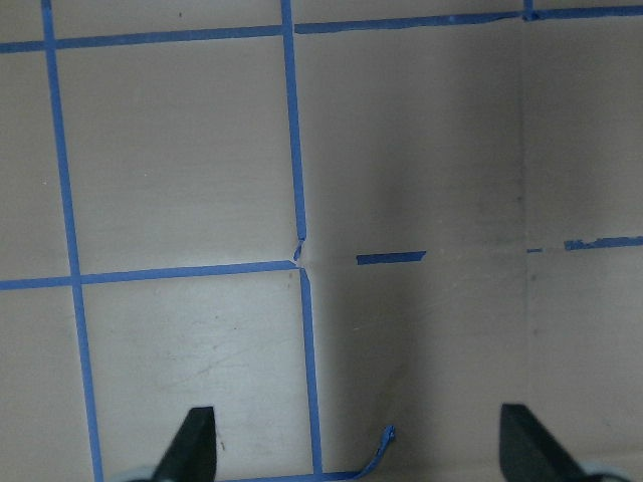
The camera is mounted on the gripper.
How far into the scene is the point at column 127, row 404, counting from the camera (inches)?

The depth is 20.0 in.

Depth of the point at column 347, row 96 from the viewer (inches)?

Estimated at 19.0 in.

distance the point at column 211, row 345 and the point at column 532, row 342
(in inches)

They're about 13.8 in apart.

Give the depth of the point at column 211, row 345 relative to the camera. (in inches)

It's about 19.8 in away.

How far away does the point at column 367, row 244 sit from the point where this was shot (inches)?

Roughly 19.5 in from the viewpoint.

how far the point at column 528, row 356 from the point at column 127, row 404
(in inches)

roughly 17.5 in

